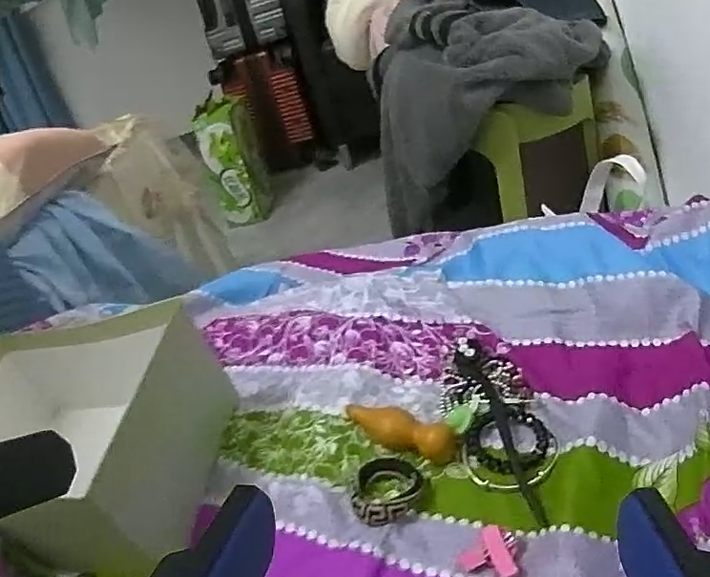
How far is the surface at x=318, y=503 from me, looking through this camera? 370 mm.
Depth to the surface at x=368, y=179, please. 1754 mm.
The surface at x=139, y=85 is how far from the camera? 2374 mm.
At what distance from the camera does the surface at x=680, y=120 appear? 735 mm.
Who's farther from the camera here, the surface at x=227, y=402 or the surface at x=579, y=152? The surface at x=579, y=152.
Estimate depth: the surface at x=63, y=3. 1629 mm.
